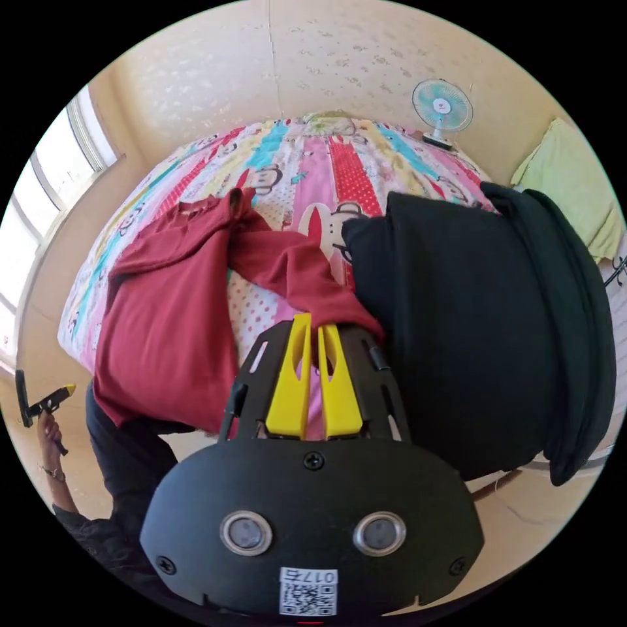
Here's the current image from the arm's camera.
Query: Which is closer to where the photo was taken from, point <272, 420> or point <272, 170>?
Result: That's point <272, 420>.
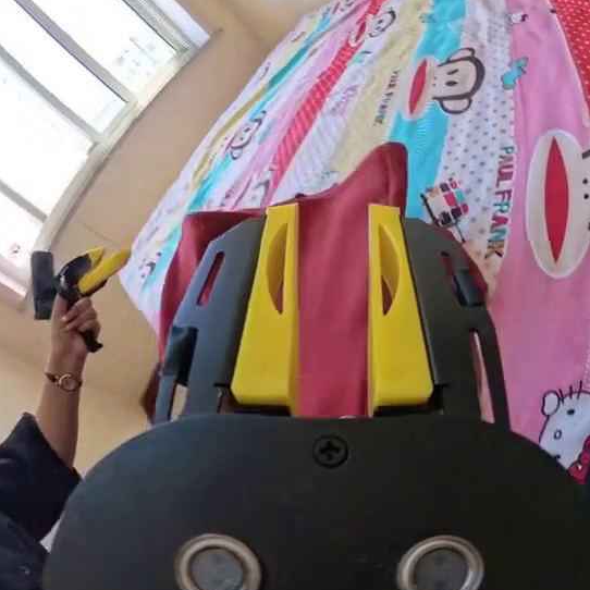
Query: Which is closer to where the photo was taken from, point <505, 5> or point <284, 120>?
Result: That's point <505, 5>.
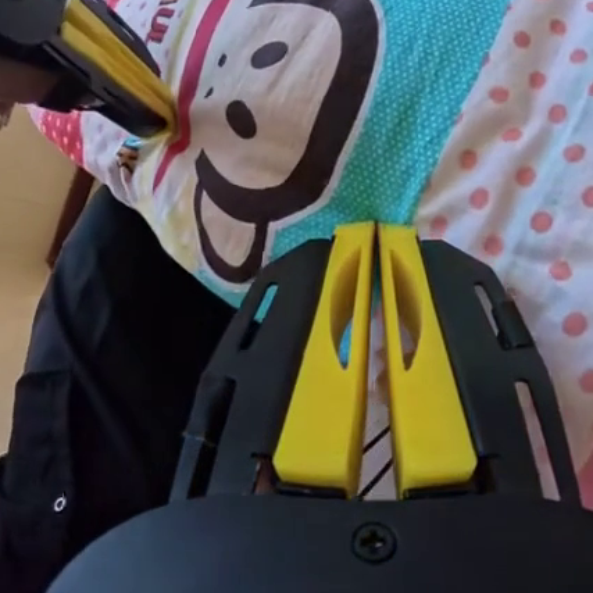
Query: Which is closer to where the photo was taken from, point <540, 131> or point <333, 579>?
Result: That's point <333, 579>.
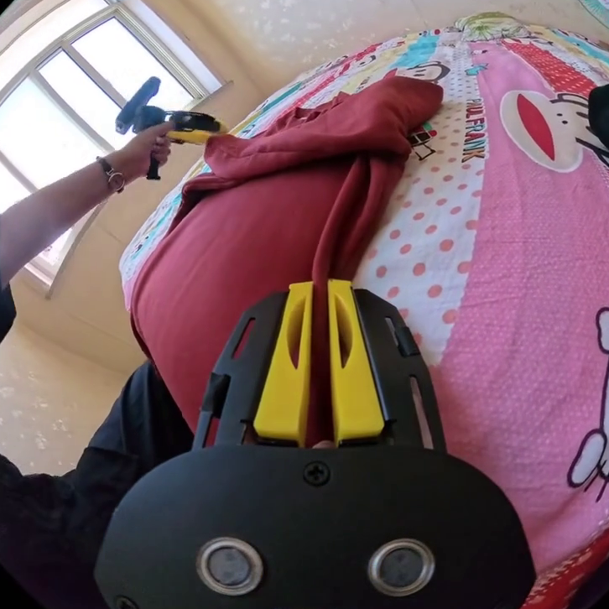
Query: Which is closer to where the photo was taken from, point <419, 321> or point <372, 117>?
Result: That's point <419, 321>.
